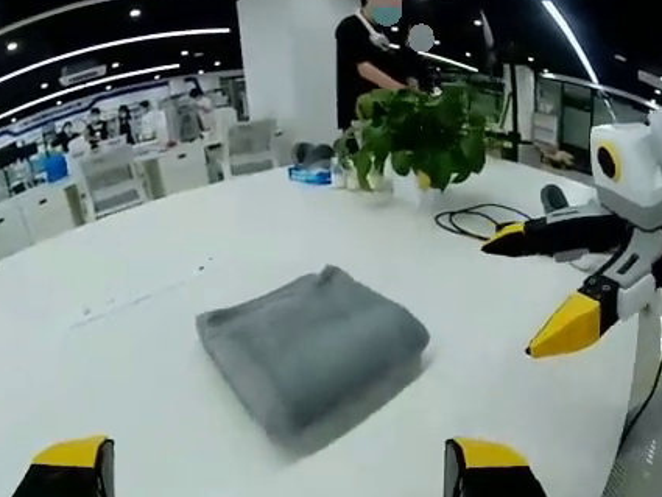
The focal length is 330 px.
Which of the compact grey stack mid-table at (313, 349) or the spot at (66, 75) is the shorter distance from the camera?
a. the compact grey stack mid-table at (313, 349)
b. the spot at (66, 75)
a
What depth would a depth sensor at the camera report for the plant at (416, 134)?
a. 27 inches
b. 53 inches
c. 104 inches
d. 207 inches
a
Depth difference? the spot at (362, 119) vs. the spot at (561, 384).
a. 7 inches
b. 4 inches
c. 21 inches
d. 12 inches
c
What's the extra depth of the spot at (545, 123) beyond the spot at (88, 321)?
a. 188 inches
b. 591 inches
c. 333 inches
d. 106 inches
a
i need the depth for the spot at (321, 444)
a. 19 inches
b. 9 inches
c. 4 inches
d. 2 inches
b
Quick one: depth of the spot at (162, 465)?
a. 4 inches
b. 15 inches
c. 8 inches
c
